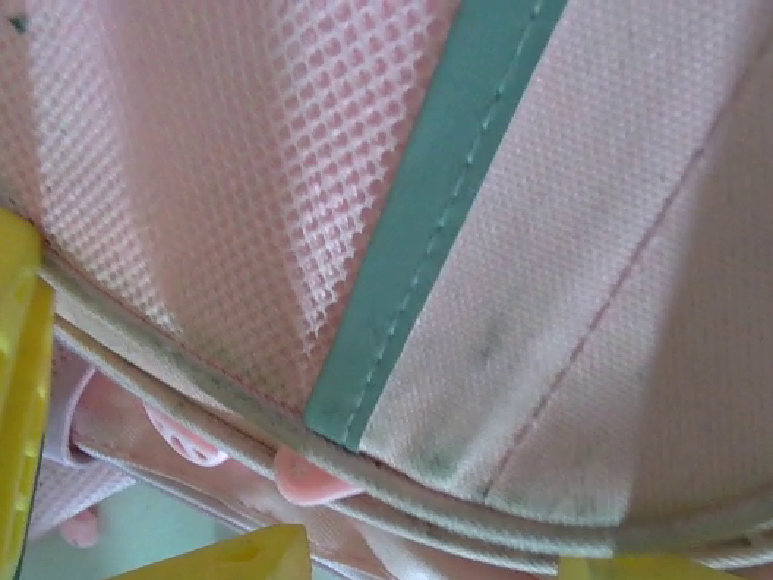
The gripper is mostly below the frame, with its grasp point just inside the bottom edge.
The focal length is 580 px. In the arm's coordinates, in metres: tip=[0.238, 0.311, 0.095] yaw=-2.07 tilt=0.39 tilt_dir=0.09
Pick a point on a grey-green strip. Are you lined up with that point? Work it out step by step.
Grey-green strip: at (498, 37)
Where the gripper would land: (437, 557)
Error right in the picture ≈ 0.010 m
Error up in the picture ≈ 0.073 m
Picture right, in the arm's axes = (cos(yaw), sin(yaw)) = (cos(-2.07), sin(-2.07)) = (-0.479, -0.878)
Picture up, in the arm's axes = (-sin(yaw), cos(yaw)) = (0.878, -0.479)
Move = error right × picture right + error up × picture up = 0.010 × (-0.479, -0.878) + 0.073 × (0.878, -0.479) = (0.059, -0.044) m
Target = tip + move = (0.238, 0.311) + (0.059, -0.044) = (0.297, 0.267) m
Length of the move = √(0.059² + (-0.044)²) = 0.074 m
Lined up (within 0.02 m)? 0.074 ≥ 0.02, so no
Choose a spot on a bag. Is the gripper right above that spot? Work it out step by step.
Bag: at (505, 284)
Where the gripper would land: (437, 557)
Error right in the picture ≈ 0.011 m
Error up in the picture ≈ 0.045 m
Picture right, in the arm's axes = (cos(yaw), sin(yaw)) = (cos(-2.07), sin(-2.07)) = (-0.479, -0.878)
Picture up, in the arm's axes = (-sin(yaw), cos(yaw)) = (0.878, -0.479)
Move = error right × picture right + error up × picture up = 0.011 × (-0.479, -0.878) + 0.045 × (0.878, -0.479) = (0.034, -0.031) m
Target = tip + move = (0.238, 0.311) + (0.034, -0.031) = (0.272, 0.280) m
Length of the move = √(0.034² + (-0.031)²) = 0.046 m
Lined up (within 0.02 m)? 0.046 ≥ 0.02, so no
